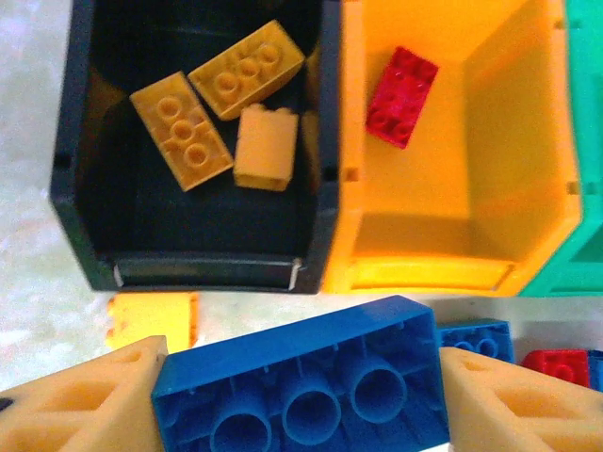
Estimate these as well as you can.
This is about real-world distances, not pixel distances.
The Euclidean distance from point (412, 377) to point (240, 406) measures 43 mm.
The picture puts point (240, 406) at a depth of 75 mm.
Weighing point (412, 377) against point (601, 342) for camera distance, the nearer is point (412, 377).
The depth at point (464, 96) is 264 mm.
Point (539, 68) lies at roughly 198 mm from the camera.
